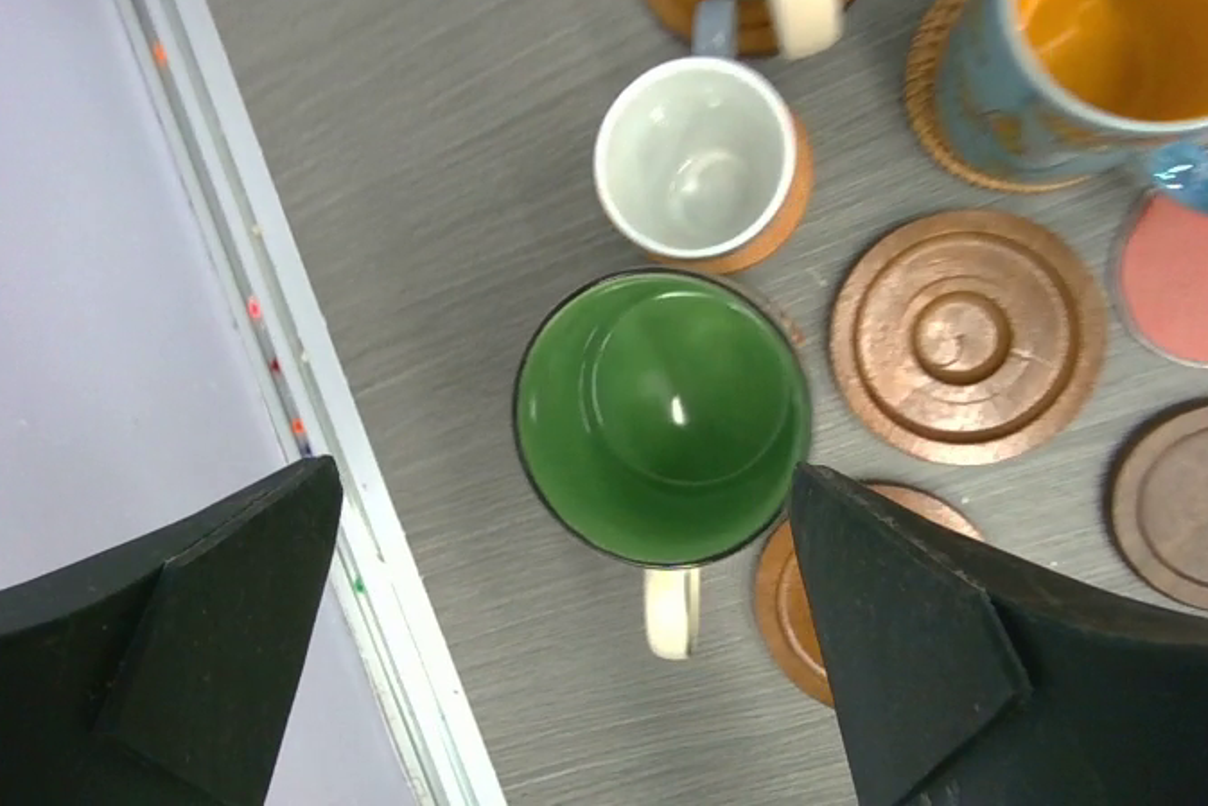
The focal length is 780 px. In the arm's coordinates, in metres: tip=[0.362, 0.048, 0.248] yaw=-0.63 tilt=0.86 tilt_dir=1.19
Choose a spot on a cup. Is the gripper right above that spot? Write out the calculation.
Cup: pixel (663, 406)
Spot straight below the gripper: (697, 393)
Error right in the picture ≈ -0.015 m
Error up in the picture ≈ -0.006 m
Picture right, in the arm's axes = (cos(yaw), sin(yaw)) = (cos(-0.63), sin(-0.63)) = (0.808, -0.589)
Picture up, in the arm's axes = (-sin(yaw), cos(yaw)) = (0.589, 0.808)
Move = error right × picture right + error up × picture up = -0.015 × (0.808, -0.589) + (-0.006) × (0.589, 0.808) = (-0.016, 0.004) m
New position = tip + move = (0.362, 0.048) + (-0.016, 0.004) = (0.346, 0.052) m
Length of the move = √((-0.016)² + 0.004²) = 0.016 m
Lined up (within 0.02 m)? 0.016 < 0.02, so yes
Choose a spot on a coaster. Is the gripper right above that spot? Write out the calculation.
Coaster: pixel (970, 302)
Spot straight below the gripper: (697, 393)
Error right in the picture ≈ 0.116 m
Error up in the picture ≈ 0.041 m
Picture right, in the arm's axes = (cos(yaw), sin(yaw)) = (cos(-0.63), sin(-0.63)) = (0.808, -0.589)
Picture up, in the arm's axes = (-sin(yaw), cos(yaw)) = (0.589, 0.808)
Move = error right × picture right + error up × picture up = 0.116 × (0.808, -0.589) + 0.041 × (0.589, 0.808) = (0.118, -0.035) m
New position = tip + move = (0.362, 0.048) + (0.118, -0.035) = (0.480, 0.013) m
Length of the move = √(0.118² + (-0.035)²) = 0.123 m
Lined up (within 0.02 m)? 0.123 ≥ 0.02, so no
